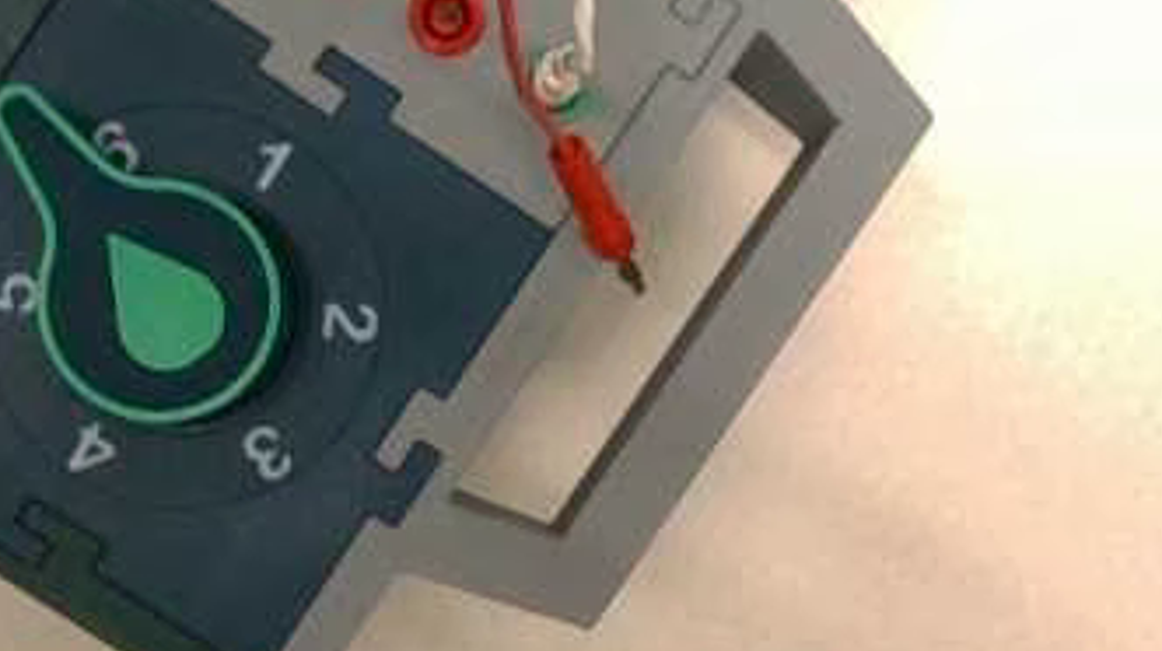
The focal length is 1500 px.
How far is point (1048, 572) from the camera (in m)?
0.367
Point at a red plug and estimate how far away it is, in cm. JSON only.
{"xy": [603, 225], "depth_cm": 26.6}
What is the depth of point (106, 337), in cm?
25.1
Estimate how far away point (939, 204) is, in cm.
36.1
